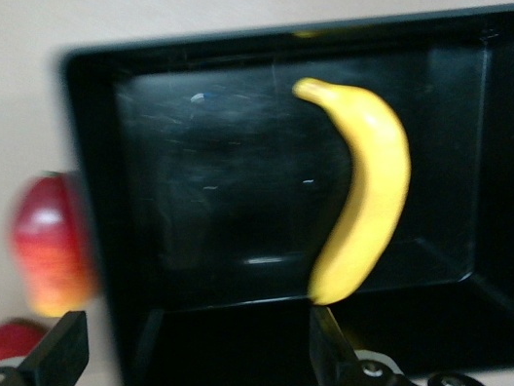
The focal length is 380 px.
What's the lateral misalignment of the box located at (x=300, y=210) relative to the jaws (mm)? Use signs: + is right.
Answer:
76
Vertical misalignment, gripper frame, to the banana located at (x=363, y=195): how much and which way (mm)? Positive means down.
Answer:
-34
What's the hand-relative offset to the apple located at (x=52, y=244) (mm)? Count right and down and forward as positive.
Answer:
-116, -2, 111
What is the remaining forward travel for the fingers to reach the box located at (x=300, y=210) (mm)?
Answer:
172
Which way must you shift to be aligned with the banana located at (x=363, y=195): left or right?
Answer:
right
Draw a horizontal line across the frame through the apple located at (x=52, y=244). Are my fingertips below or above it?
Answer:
below
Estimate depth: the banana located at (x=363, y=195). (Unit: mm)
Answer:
298
